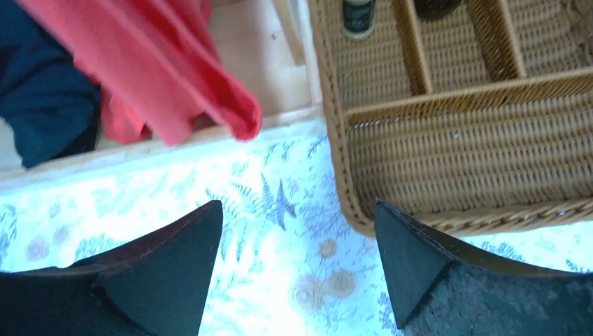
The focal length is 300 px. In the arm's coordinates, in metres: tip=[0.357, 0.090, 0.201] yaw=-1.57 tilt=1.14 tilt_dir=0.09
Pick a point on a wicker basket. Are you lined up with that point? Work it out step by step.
Wicker basket: at (458, 94)
Where the gripper would land if lowered straight down: (333, 230)
Offset right in the picture ≈ 0.126 m
Offset up in the picture ≈ 0.122 m
Picture right, in the arm's axes = (cos(yaw), sin(yaw)) = (cos(-1.57), sin(-1.57)) = (0.001, -1.000)
Picture up, in the arm's axes = (-sin(yaw), cos(yaw)) = (1.000, 0.001)
Move = offset right × picture right + offset up × picture up = 0.126 × (0.001, -1.000) + 0.122 × (1.000, 0.001) = (0.122, -0.126) m
Target = tip + move = (0.357, 0.090) + (0.122, -0.126) = (0.479, -0.036) m
Distance to move = √(0.122² + (-0.126)²) = 0.175 m
Lined up (within 0.02 m)? 0.175 ≥ 0.02, so no
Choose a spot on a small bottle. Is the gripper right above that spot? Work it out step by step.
Small bottle: at (365, 17)
Where the gripper would land if lowered straight down: (333, 230)
Offset right in the picture ≈ 0.045 m
Offset up in the picture ≈ 0.230 m
Picture right, in the arm's axes = (cos(yaw), sin(yaw)) = (cos(-1.57), sin(-1.57)) = (0.001, -1.000)
Picture up, in the arm's axes = (-sin(yaw), cos(yaw)) = (1.000, 0.001)
Move = offset right × picture right + offset up × picture up = 0.045 × (0.001, -1.000) + 0.230 × (1.000, 0.001) = (0.230, -0.045) m
Target = tip + move = (0.357, 0.090) + (0.230, -0.045) = (0.587, 0.045) m
Distance to move = √(0.230² + (-0.045)²) = 0.234 m
Lined up (within 0.02 m)? 0.234 ≥ 0.02, so no
